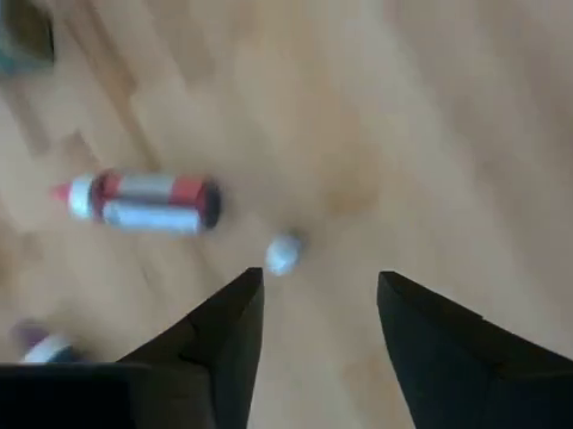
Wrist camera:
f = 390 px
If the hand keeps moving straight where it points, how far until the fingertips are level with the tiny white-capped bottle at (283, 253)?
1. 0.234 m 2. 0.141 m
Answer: 2
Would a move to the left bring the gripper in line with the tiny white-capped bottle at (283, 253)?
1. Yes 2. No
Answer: 1
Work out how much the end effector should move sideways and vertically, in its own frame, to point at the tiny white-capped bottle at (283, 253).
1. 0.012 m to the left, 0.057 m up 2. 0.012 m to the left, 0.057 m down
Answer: 2
